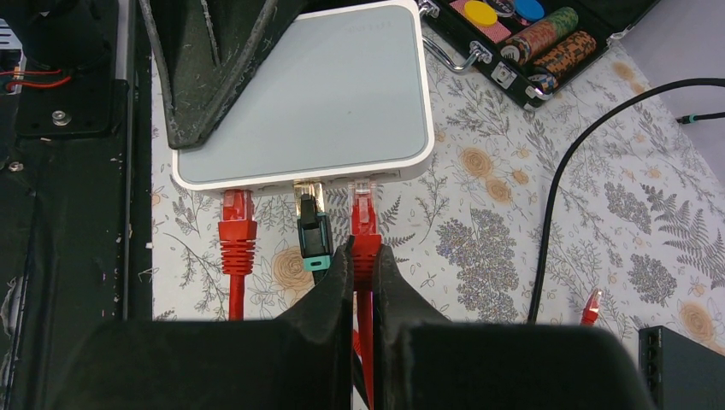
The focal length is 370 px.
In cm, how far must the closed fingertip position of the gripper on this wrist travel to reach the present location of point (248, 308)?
19.0

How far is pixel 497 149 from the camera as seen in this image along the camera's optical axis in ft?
1.446

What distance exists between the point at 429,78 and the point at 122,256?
0.387 m

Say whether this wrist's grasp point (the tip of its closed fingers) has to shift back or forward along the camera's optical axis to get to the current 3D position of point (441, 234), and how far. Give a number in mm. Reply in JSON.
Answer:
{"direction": "forward", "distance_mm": 222}

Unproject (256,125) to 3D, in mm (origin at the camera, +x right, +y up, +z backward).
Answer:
(-43, 33, -145)

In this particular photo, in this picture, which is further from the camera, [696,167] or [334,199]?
[696,167]

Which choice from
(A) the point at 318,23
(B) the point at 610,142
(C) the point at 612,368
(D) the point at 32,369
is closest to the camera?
(C) the point at 612,368

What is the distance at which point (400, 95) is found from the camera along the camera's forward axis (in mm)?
139

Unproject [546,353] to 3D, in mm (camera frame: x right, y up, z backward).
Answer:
(16, -13, -32)

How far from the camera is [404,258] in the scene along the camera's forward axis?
1.152ft

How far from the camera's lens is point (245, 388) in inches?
1.22

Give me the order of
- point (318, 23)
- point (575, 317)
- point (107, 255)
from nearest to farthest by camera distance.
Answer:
1. point (318, 23)
2. point (107, 255)
3. point (575, 317)

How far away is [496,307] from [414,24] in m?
0.284

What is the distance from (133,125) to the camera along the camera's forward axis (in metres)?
0.353

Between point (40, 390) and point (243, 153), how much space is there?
24.8cm

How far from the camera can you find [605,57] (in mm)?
583

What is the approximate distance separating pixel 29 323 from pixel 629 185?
2.030ft

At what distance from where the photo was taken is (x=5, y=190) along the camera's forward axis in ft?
0.972

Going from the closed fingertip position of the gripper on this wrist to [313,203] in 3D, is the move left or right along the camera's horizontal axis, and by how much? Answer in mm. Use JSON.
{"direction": "left", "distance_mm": 19}

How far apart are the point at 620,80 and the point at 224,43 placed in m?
0.627

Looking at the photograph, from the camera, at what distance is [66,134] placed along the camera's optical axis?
326mm

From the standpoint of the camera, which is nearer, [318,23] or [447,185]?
[318,23]

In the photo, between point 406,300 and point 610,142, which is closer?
point 406,300

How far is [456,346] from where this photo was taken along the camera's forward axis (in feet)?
0.108

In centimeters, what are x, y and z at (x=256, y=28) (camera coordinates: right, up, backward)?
(-4.2, 6.8, -13.9)

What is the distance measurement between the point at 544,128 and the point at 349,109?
416 mm

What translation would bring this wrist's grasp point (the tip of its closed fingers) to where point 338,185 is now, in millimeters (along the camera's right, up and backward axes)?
(-10, 28, -2)
